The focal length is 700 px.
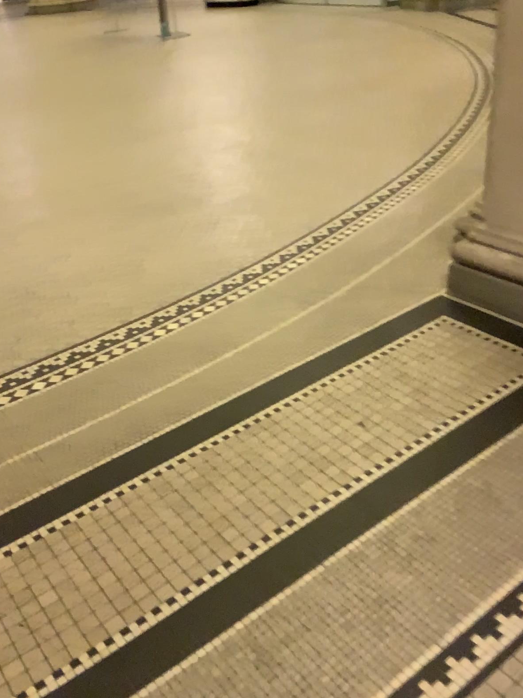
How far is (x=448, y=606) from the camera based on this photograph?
152 cm

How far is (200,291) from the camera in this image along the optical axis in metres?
3.00

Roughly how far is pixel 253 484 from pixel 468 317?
46.0 inches

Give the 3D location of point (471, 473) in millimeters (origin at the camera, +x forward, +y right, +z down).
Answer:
(1874, 571, 339)

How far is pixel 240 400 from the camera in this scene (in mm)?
2269

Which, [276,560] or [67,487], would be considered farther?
[67,487]

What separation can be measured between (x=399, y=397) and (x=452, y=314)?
0.60 meters

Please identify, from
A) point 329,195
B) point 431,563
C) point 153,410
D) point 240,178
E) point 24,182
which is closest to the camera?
point 431,563

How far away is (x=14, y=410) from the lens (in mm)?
2340

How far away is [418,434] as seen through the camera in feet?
6.70

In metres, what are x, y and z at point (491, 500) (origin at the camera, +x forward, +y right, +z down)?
(1.78, 0.60, 0.39)

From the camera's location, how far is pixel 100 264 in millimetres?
3362

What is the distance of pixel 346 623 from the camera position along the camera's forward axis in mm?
1506

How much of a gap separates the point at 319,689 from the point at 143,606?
0.45 metres

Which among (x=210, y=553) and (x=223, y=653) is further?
(x=210, y=553)

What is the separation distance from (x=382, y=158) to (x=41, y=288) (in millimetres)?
2320

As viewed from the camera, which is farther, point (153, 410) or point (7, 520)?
point (153, 410)

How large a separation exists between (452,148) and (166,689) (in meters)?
3.89

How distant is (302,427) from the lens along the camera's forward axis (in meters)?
2.13

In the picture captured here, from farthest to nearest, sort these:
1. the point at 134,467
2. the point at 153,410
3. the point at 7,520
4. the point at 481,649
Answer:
the point at 153,410, the point at 134,467, the point at 7,520, the point at 481,649

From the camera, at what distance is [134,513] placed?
1.87 metres

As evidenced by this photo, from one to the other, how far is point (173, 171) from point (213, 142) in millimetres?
647

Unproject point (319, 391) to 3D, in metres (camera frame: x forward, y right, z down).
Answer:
(2.28, 0.19, 0.14)
